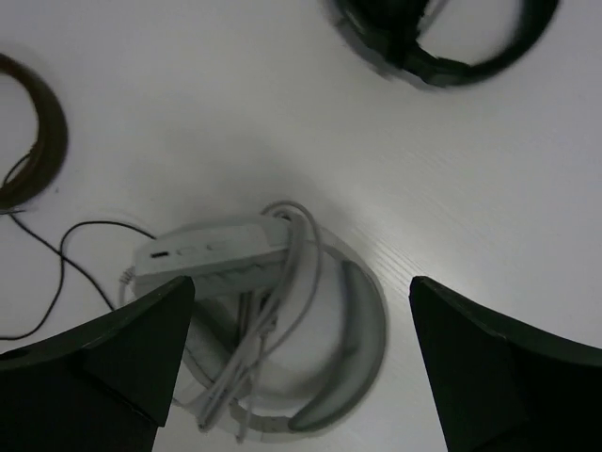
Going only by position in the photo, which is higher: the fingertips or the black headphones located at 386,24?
the black headphones located at 386,24

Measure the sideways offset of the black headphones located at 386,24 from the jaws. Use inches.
right 2.5 inches

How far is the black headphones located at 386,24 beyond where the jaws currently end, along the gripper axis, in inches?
8.5 inches

